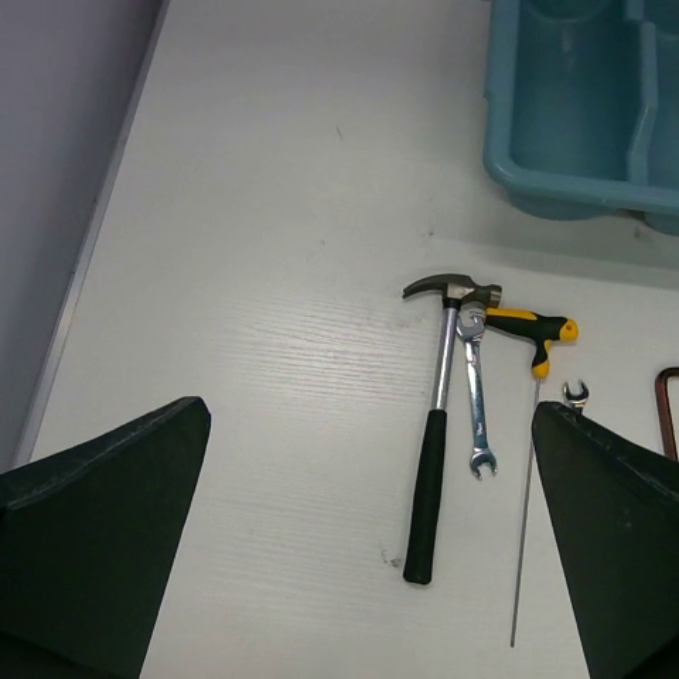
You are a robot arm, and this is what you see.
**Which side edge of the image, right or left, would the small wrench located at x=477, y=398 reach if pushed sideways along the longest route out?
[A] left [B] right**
[A]

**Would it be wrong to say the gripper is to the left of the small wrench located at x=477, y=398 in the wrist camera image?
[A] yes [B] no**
[B]

